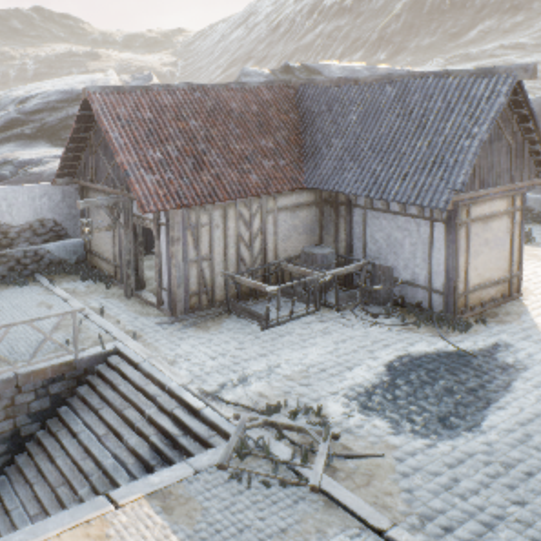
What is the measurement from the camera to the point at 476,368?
1349 cm

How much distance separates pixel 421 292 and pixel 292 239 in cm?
363

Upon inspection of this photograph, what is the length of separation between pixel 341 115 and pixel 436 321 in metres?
6.34

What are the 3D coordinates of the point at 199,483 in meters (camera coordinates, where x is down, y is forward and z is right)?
(3.12, 9.41, -1.16)

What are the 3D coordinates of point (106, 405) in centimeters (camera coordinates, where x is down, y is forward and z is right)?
(281, 1262, -354)

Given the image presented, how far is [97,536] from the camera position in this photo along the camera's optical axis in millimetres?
8206

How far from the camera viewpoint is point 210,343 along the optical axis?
46.1ft

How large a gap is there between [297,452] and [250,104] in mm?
11346

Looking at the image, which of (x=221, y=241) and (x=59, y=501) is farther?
(x=221, y=241)

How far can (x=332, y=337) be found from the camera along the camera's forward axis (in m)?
14.6

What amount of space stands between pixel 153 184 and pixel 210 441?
644 centimetres

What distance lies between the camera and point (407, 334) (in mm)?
15024

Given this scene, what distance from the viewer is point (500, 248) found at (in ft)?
54.6

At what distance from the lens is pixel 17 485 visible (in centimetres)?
1202

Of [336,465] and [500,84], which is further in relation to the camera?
[500,84]

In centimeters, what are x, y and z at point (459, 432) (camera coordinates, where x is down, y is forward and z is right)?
(255, 1119, 298)

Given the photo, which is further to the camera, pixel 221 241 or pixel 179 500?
pixel 221 241

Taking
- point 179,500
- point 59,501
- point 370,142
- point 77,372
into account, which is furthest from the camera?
point 370,142

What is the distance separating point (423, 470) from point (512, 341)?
5849mm

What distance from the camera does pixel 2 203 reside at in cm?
1760

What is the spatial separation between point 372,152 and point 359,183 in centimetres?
101

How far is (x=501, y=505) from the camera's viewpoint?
375 inches

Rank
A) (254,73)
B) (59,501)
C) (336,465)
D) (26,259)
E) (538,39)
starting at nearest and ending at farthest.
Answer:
(336,465)
(59,501)
(26,259)
(254,73)
(538,39)
